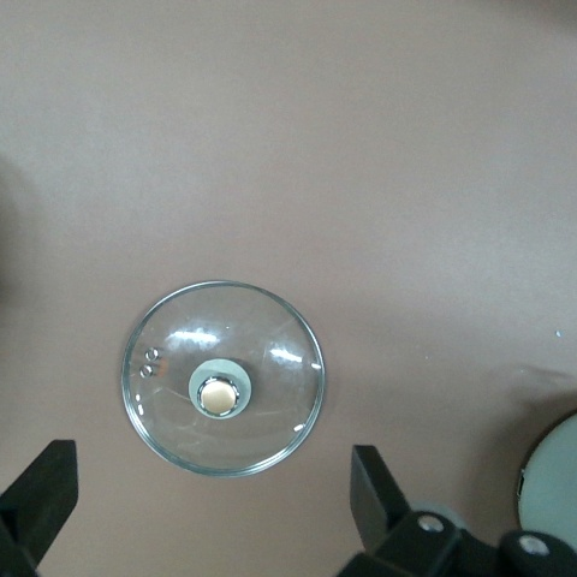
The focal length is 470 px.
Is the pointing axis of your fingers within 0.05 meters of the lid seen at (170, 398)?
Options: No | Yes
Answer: No
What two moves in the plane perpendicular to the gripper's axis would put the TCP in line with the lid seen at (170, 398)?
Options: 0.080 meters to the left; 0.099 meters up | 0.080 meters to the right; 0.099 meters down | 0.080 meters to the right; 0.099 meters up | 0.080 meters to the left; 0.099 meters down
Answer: 0.080 meters to the left; 0.099 meters down
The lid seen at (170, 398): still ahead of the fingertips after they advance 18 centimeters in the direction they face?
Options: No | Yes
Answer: Yes
